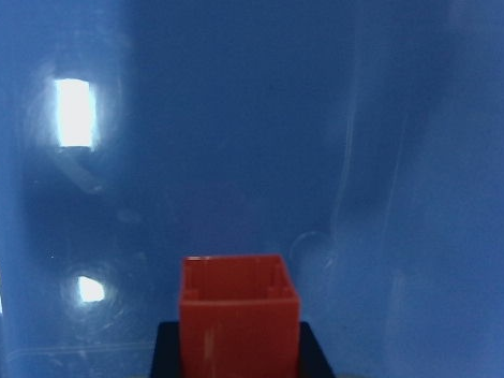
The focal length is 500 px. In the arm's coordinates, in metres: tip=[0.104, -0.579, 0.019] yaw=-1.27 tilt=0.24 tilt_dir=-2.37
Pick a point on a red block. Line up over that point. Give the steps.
Red block: pixel (238, 300)
Going straight down, the gripper lands at: (233, 351)
Offset right in the image ≈ -0.001 m
Offset up in the image ≈ 0.027 m
Image right, in the arm's axes = (cos(yaw), sin(yaw)) = (cos(-1.27), sin(-1.27)) = (0.296, -0.955)
Image up, in the arm's axes = (-sin(yaw), cos(yaw)) = (0.955, 0.296)
Move = offset right * image right + offset up * image up = -0.001 * (0.296, -0.955) + 0.027 * (0.955, 0.296) = (0.025, 0.009) m
Target = tip + move = (0.104, -0.579) + (0.025, 0.009) = (0.129, -0.570) m
Length of the move = sqrt(0.025^2 + 0.009^2) = 0.027 m
Lined up before moving (within 0.02 m)? 0.027 >= 0.02, so no
